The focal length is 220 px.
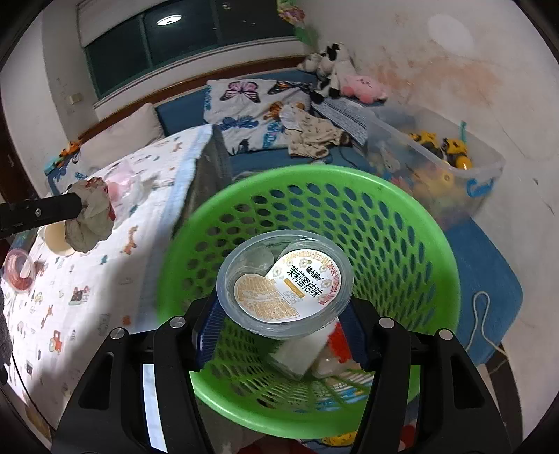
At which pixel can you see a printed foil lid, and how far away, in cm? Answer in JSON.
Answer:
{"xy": [285, 285], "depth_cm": 10.8}

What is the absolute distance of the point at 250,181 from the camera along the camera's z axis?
0.248 meters

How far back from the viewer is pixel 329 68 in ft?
3.000

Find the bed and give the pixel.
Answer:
[87, 279]

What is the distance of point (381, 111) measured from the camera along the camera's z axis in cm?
61.7

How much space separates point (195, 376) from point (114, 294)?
14.0 cm

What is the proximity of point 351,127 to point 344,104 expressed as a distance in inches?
6.52

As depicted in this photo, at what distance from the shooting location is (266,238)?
0.124 meters

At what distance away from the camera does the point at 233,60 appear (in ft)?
4.641

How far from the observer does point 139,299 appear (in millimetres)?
166

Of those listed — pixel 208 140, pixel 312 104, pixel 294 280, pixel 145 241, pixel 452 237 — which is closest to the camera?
pixel 294 280

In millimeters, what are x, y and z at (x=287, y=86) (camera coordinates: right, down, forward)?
(31, -763, 1008)

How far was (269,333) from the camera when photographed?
3.25 inches

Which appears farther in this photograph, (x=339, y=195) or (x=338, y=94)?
(x=338, y=94)

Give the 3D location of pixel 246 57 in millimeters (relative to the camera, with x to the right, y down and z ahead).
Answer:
(-302, -1440, 1418)

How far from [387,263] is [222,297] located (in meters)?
0.223

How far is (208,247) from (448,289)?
240 millimetres

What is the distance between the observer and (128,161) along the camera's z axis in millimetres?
455

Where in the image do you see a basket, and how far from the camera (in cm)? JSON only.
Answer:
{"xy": [384, 195], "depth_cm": 22.2}

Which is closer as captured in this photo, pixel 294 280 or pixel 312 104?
pixel 294 280
